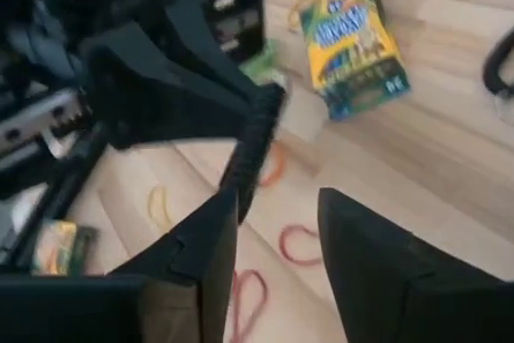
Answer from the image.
The crayon box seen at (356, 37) — how much sideways and how much up or down to line up? [centimetres] Positive means right and up. Answer: (8, 2)
Along the gripper's pointing direction, would the crayon box lie beyond a 11 cm advance? (Y/N) Answer: Y.
